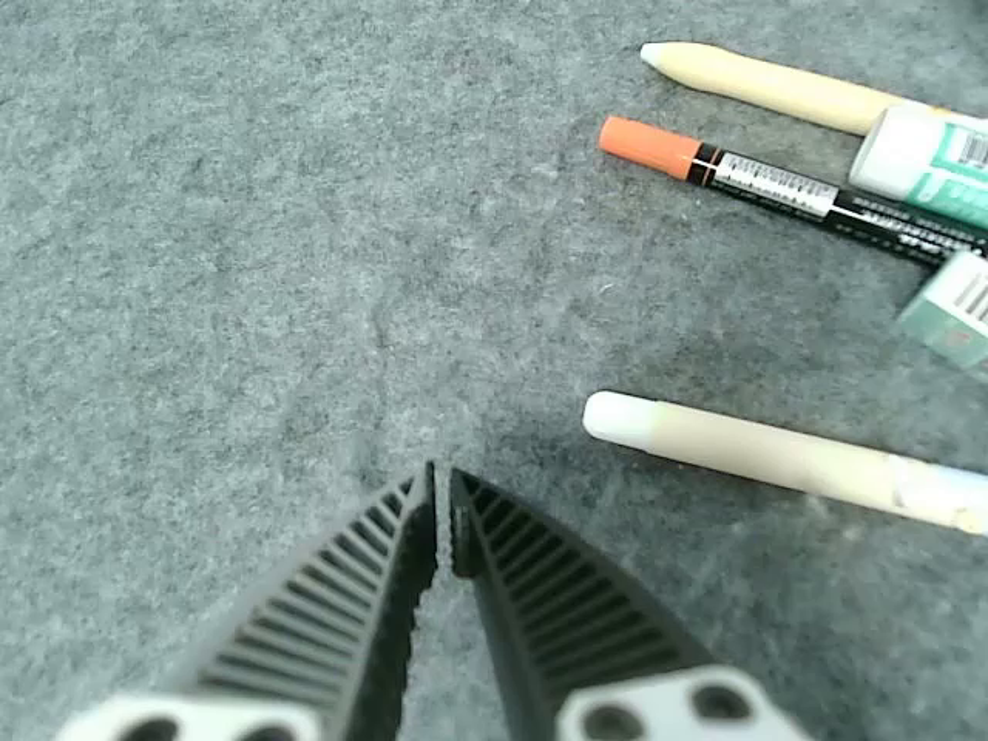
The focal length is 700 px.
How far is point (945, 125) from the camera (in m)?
0.162
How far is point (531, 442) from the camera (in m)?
0.167
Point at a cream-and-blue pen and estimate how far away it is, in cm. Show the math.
Location: (842, 471)
Opposite edges: (782, 485), (795, 432)
Apparent size = sqrt((795 - 782)^2 + (485 - 432)^2) = 55 px
True size: about 1.2 cm
Distance from the camera = focal length * true size / apparent size = 700 * 1.2 / 55 = 15.3 cm
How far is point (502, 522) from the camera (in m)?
0.115
